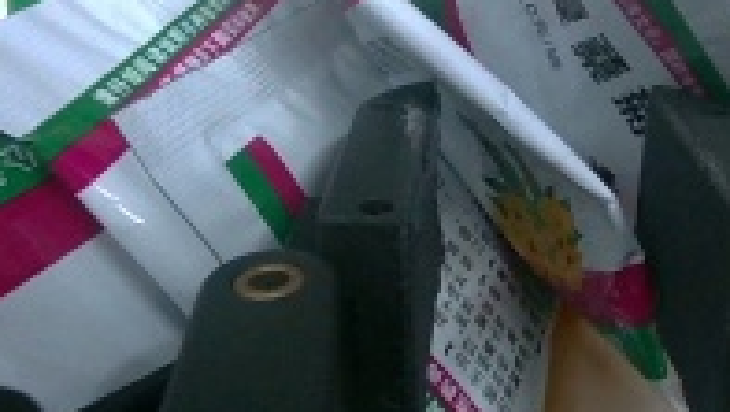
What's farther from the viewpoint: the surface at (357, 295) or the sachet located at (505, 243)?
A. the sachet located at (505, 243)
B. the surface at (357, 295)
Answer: A
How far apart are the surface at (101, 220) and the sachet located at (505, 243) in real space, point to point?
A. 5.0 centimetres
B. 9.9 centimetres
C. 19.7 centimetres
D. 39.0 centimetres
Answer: A
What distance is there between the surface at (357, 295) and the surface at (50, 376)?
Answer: 2.5 centimetres
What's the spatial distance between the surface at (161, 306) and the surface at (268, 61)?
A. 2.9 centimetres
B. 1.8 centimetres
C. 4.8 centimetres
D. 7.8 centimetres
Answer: A
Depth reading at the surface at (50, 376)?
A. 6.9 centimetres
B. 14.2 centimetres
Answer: A
